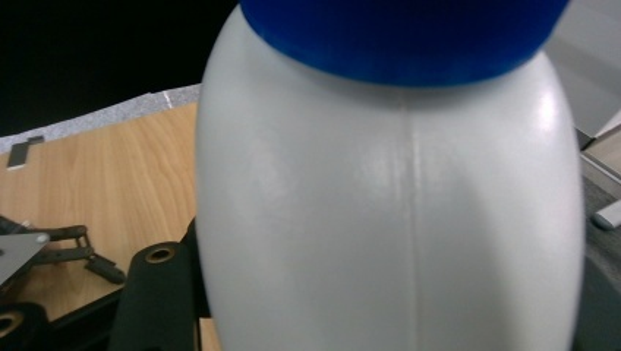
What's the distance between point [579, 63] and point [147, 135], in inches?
61.3 in

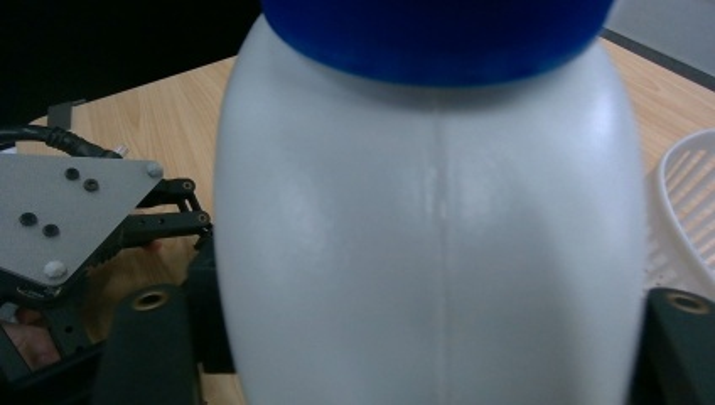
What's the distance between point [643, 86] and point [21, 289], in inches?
19.3 in

